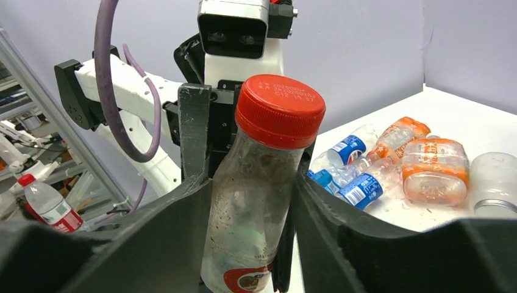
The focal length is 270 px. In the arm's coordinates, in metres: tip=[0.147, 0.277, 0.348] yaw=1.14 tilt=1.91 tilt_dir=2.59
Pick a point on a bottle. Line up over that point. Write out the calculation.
Bottle: pixel (255, 201)
Where the gripper would land: below the picture
Error right in the picture ≈ 0.003 m
Error up in the picture ≈ -0.018 m (measured parallel to the ground, though from here the point appears above the landing spot)
Picture right, in the arm's axes = (cos(yaw), sin(yaw)) = (cos(1.14), sin(1.14)) = (0.418, 0.909)
Picture up, in the arm's axes = (-sin(yaw), cos(yaw)) = (-0.909, 0.418)
Move = error right × picture right + error up × picture up = 0.003 × (0.418, 0.909) + (-0.018) × (-0.909, 0.418) = (0.018, -0.005) m
Goal = tip + move = (0.147, 0.277) + (0.018, -0.005) = (0.165, 0.272) m
Length of the move = √(0.018² + (-0.005)²) = 0.019 m
Lined up to begin with (within 0.02 m)? 0.019 < 0.02, so yes
